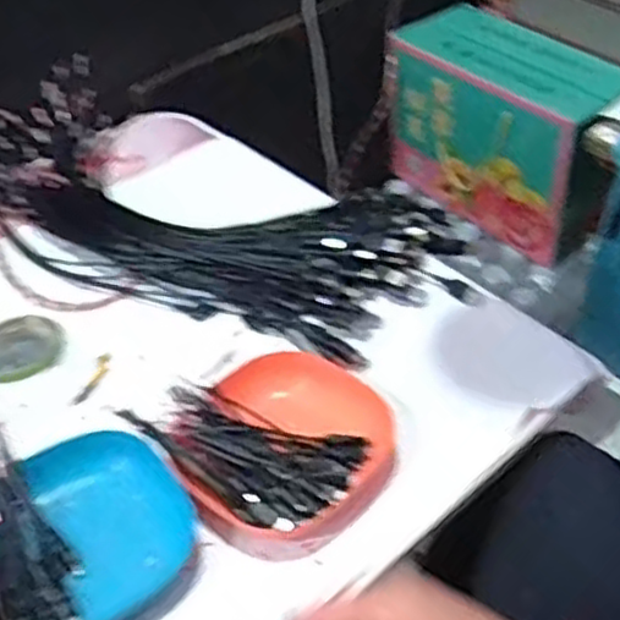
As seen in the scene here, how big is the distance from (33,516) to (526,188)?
0.782 m

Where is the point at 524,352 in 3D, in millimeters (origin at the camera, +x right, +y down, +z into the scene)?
(171, 34, 671)

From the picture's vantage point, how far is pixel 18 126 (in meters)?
0.888

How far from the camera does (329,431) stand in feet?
2.036

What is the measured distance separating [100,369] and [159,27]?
0.497 metres

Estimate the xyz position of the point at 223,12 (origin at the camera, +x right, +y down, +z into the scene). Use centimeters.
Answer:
(-10.0, -35.1, 101.8)

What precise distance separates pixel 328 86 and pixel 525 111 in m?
0.268

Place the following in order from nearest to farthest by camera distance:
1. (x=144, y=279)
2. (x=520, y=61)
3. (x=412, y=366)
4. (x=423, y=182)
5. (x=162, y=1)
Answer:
1. (x=412, y=366)
2. (x=144, y=279)
3. (x=162, y=1)
4. (x=520, y=61)
5. (x=423, y=182)

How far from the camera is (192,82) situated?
1.049 m

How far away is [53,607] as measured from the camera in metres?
0.533

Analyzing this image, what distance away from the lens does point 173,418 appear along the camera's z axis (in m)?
0.602

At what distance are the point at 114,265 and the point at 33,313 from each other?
0.259 ft

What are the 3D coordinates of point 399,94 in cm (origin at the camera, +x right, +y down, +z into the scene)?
(13.0, -31.2, 122.7)

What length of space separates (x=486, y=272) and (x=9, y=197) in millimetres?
628

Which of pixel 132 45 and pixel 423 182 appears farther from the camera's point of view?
pixel 423 182

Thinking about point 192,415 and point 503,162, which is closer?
point 192,415

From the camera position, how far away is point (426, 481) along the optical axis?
1.946 feet

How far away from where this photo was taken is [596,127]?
0.873 meters

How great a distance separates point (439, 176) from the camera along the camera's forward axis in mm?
1261

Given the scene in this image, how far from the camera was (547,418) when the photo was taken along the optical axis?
2.060 ft

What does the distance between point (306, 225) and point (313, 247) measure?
3.4cm

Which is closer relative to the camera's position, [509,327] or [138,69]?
[509,327]

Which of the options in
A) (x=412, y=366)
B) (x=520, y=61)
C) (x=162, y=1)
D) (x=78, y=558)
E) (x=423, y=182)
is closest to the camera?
(x=78, y=558)
